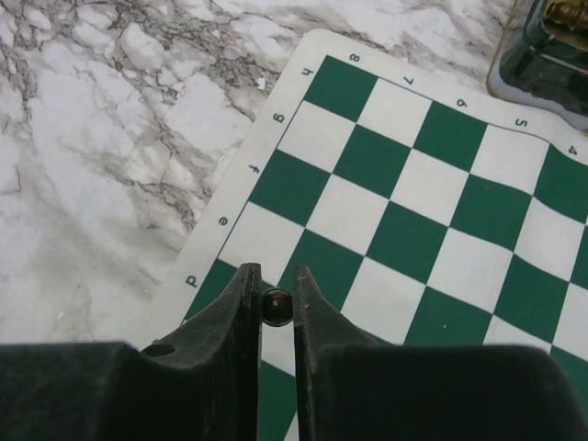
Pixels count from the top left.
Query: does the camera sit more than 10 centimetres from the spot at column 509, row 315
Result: yes
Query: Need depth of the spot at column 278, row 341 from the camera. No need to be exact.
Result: 21 centimetres
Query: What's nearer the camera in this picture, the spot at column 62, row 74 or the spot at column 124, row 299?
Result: the spot at column 124, row 299
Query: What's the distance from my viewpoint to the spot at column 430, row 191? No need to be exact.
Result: 24 centimetres
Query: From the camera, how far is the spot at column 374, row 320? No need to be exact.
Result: 21 centimetres
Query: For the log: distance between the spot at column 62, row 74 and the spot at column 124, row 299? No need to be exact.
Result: 15 centimetres
